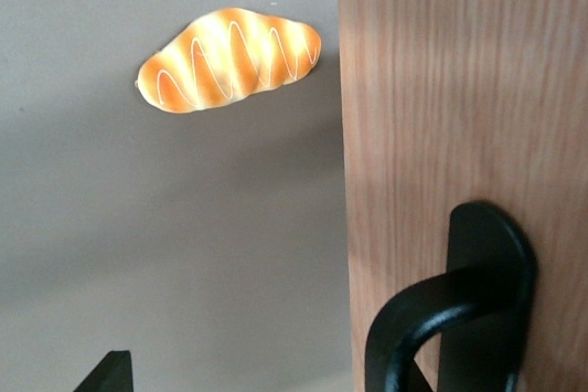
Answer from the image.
Tell me how far into the scene the roll sits, measured from the camera. [millimeters]
288 mm.
Tell me how far into the scene the handle sits, measured from the camera. [millimeters]
122 mm.
Does the roll surpass 100 mm in width? Write 1 for yes and 0 for no.
0
The handle at pixel (x=482, y=292) is how far from the roll at pixel (x=228, y=60)? [millimeters]
226 mm.
